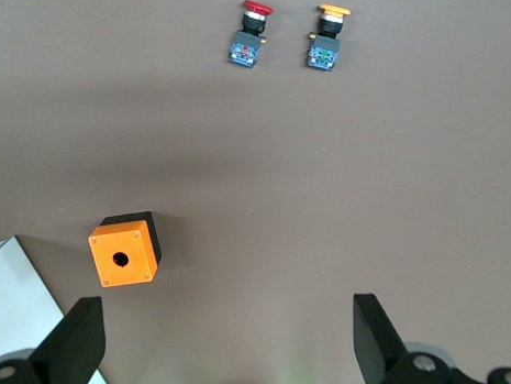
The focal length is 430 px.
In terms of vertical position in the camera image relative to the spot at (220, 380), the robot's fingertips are further up.
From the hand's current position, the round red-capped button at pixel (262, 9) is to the right.
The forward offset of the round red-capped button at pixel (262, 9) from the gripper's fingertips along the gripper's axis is 37.3 centimetres.
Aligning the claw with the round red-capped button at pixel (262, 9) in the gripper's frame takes 2.1 centimetres to the right and 18.5 centimetres up.
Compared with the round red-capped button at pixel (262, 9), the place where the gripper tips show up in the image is lower.
